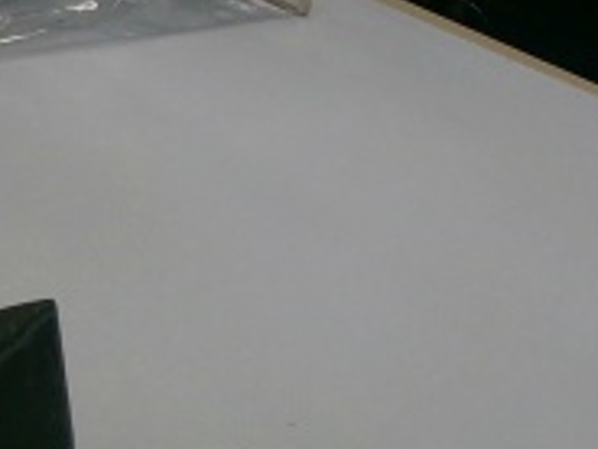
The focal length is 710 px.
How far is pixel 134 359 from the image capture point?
7.83 inches

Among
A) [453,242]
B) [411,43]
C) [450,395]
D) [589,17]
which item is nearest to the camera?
[450,395]

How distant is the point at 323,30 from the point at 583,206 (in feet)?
0.738

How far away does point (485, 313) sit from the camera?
0.243m

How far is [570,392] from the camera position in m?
0.214

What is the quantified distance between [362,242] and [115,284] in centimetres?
9.4

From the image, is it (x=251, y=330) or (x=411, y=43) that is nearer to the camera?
(x=251, y=330)

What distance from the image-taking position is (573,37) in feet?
5.500

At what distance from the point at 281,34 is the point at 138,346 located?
0.300 metres

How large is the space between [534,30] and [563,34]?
7.4 cm

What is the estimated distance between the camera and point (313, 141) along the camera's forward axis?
1.097ft

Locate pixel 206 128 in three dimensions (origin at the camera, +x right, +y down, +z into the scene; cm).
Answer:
(-4.1, -4.3, 32.9)

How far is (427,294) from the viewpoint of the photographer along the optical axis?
0.247m

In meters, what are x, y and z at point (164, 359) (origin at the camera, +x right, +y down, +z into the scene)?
(-0.038, 0.038, 0.201)

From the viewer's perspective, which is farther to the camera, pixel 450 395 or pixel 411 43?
pixel 411 43

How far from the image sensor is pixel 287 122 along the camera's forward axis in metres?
0.348

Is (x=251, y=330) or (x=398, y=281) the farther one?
(x=398, y=281)

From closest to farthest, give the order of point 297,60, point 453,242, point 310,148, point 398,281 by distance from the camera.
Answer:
point 398,281
point 453,242
point 310,148
point 297,60

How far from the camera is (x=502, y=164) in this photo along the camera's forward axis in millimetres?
349

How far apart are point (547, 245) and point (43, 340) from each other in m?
0.245

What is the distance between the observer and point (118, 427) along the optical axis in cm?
17.8

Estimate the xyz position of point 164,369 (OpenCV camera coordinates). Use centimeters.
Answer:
(-3.7, 4.1, 19.7)

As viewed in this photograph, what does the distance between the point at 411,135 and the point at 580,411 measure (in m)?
0.187
